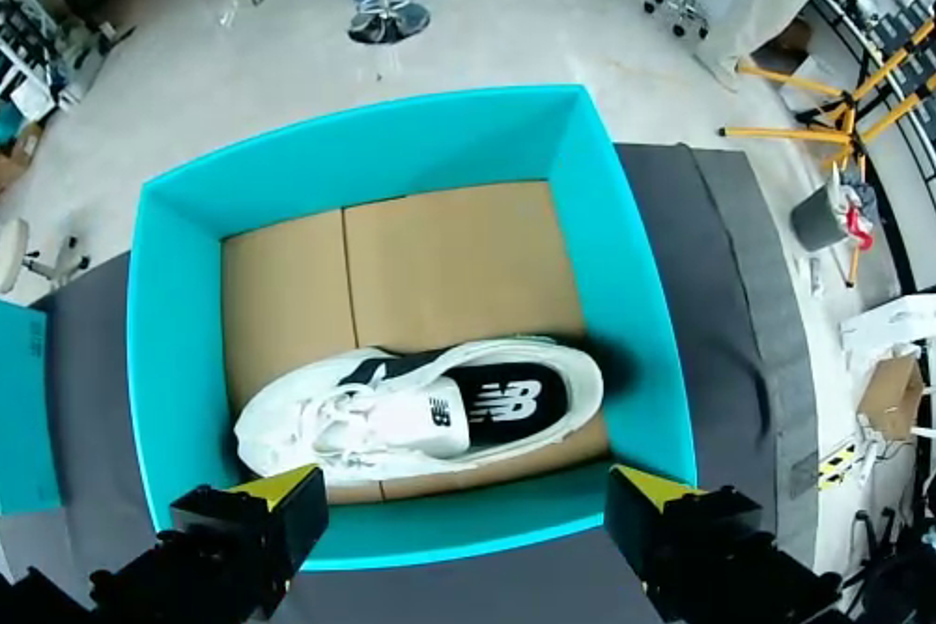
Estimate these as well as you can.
gripper aperture needed for the shoe at pixel (367, 415)? Reply in plain English.
=> Width-wise, the shoe at pixel (367, 415) comes in at 8.2 centimetres.
From the camera, how far is the shoe at pixel (367, 415)? Reply in plain English.
=> The range from the camera to the shoe at pixel (367, 415) is 25.7 centimetres.
Find the distance between the teal shoebox at pixel (469, 139) and the shoe at pixel (367, 415). Reply in plain English.
=> The distance of the teal shoebox at pixel (469, 139) from the shoe at pixel (367, 415) is about 22.8 centimetres.
